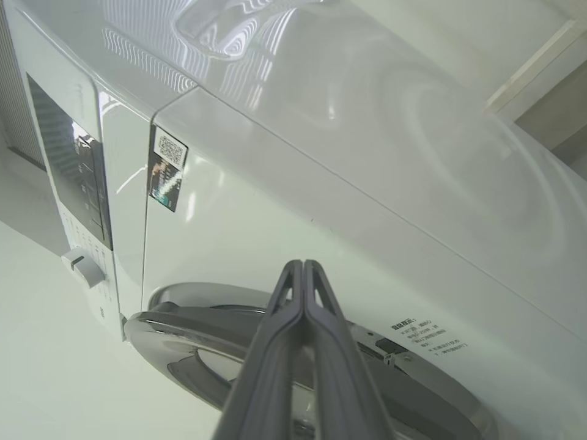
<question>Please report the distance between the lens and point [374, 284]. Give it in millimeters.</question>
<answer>167</answer>
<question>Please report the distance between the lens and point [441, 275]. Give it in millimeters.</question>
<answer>167</answer>
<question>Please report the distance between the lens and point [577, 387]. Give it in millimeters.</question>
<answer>165</answer>
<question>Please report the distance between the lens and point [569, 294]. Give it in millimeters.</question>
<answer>205</answer>
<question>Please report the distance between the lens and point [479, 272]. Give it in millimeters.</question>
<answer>180</answer>
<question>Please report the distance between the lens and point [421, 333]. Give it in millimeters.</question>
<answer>179</answer>
